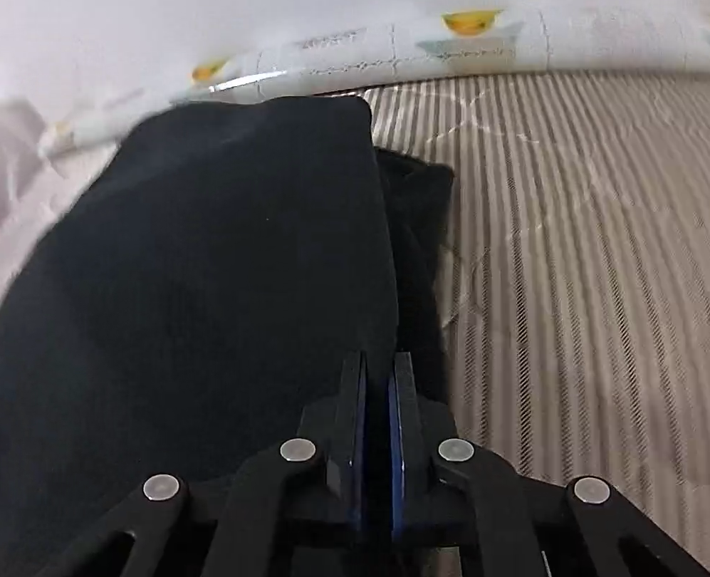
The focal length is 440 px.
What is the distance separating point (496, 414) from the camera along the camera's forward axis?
160mm

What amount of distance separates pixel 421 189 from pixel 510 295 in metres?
0.081

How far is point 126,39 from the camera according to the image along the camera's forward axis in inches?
14.85

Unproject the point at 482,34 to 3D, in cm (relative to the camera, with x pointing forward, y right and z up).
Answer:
(30.6, 10.2, 20.4)

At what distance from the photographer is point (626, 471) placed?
0.428ft

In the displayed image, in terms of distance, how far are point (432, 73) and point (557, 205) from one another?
18.1 cm

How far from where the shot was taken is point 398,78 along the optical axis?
1.121 feet

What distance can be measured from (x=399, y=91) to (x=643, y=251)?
0.772ft

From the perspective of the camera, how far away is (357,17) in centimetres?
34.6

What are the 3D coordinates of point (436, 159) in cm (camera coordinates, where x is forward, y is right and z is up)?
(26.6, 5.1, 8.0)

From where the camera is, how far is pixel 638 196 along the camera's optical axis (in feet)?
0.687

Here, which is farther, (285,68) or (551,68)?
(285,68)

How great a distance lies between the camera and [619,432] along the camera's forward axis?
140 mm

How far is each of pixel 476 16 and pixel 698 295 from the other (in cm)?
28.4

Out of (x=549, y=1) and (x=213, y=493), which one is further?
(x=549, y=1)

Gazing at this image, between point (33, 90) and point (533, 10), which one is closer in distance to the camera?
point (533, 10)

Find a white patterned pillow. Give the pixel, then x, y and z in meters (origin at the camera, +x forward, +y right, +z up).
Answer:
(476,44), at (0.310, 0.097, 0.196)

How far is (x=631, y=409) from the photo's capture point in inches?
5.69
